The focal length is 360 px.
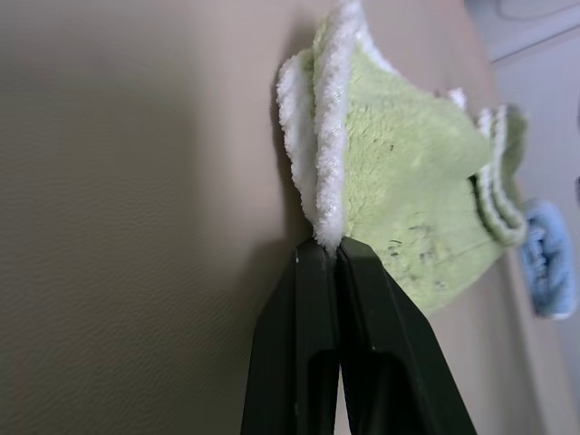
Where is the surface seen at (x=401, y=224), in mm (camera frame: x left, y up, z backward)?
(-40, -2, -127)

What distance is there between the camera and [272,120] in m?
0.109

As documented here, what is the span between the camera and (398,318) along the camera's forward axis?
6.5cm

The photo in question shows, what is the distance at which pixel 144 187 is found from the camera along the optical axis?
0.076 meters

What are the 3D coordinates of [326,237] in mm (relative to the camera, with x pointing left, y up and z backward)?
(-9, -5, -87)

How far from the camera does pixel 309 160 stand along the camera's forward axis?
0.098 metres

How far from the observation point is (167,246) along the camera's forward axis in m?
0.077

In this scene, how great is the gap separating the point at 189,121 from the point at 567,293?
1.627 ft

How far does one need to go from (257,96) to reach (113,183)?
5.3 cm

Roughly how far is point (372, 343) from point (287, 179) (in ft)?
0.194

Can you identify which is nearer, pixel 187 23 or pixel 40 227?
pixel 40 227

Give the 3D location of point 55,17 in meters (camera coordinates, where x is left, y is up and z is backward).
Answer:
(0.047, 0.040, -0.070)

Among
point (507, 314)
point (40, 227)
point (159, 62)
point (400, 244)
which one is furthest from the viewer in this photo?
point (507, 314)

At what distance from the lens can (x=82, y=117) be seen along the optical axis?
7.0 centimetres

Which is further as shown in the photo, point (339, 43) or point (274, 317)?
point (339, 43)

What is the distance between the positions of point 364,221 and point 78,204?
0.249ft

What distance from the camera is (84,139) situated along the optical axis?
7.0 cm

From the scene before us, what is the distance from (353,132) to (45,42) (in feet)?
0.254

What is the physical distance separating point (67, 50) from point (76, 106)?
12 millimetres

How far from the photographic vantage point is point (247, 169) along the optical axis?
0.097 metres

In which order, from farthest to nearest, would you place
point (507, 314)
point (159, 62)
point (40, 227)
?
point (507, 314), point (159, 62), point (40, 227)

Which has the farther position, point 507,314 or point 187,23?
point 507,314

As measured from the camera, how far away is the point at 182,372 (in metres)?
0.073
